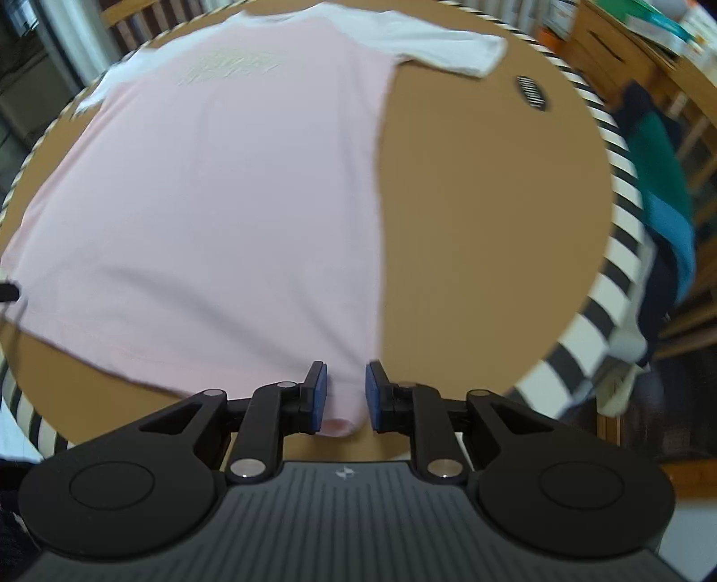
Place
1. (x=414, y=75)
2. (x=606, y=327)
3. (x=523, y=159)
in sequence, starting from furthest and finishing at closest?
(x=414, y=75) > (x=523, y=159) > (x=606, y=327)

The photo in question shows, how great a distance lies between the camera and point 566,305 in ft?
0.662

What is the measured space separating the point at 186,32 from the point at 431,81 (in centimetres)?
61.9

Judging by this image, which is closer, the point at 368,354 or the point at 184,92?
the point at 368,354

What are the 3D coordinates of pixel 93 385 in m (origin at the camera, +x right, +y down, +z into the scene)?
(-0.206, 0.076, 0.209)

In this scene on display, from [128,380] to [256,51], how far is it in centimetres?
48.9

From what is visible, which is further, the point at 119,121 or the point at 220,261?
the point at 119,121

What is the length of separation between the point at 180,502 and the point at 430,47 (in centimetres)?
52.0

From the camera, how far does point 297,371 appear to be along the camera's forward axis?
20.0cm

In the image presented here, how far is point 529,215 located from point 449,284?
102mm

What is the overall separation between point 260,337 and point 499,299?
16.3 cm

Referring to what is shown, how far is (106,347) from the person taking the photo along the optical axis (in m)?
0.221

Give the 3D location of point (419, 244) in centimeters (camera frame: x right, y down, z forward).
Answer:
(5.4, -3.5, 23.4)

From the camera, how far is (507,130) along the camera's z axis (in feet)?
0.933

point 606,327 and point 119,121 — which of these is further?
point 119,121

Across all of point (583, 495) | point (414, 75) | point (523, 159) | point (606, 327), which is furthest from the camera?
point (414, 75)

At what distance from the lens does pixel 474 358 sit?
0.195 metres

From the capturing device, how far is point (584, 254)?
0.217m

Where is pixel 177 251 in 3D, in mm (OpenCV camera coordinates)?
(-139, -35, 252)

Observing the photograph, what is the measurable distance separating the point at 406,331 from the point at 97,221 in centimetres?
33.2

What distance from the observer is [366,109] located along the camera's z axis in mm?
302

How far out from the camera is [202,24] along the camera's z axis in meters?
0.532

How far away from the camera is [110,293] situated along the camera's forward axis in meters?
0.242
